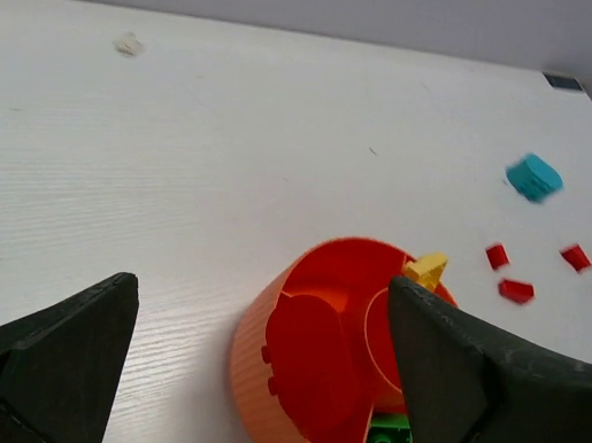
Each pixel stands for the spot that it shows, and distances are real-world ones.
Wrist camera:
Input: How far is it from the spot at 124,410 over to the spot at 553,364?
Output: 27 centimeters
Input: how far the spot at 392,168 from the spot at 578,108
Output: 51 centimeters
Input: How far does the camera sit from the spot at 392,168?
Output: 50 centimeters
